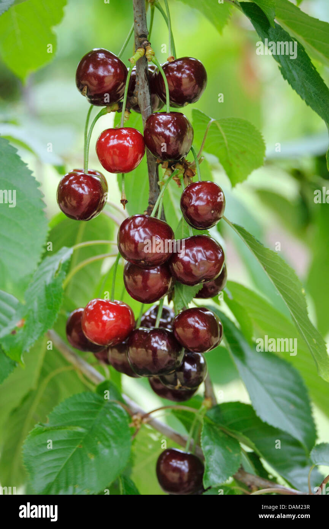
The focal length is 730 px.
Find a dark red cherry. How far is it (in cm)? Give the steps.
Pixel: (145, 241)
Edge pixels: (118, 231), (172, 250)
Apparent size = sqrt((172 - 118)**2 + (250 - 231)**2) = 57 px
Actual size ~ 2.2 cm
Distance = focal length * actual size / apparent size = 730 * 2.2 / 57 = 28.2 cm
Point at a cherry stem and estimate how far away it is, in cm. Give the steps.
Pixel: (165, 82)
Edge pixels: (155, 57), (169, 111)
Apparent size = sqrt((169 - 155)**2 + (111 - 57)**2) = 56 px
Actual size ~ 2.3 cm
Distance = focal length * actual size / apparent size = 730 * 2.3 / 56 = 30.0 cm
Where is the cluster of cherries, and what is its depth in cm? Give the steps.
Pixel: (152, 258)
Edge pixels: (133, 71), (174, 493)
Apparent size = sqrt((174 - 133)**2 + (493 - 71)**2) = 424 px
Actual size ~ 17.6 cm
Distance = focal length * actual size / apparent size = 730 * 17.6 / 424 = 30.3 cm
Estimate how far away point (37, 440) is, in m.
0.348
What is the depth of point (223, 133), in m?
0.370
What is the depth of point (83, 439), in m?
0.351
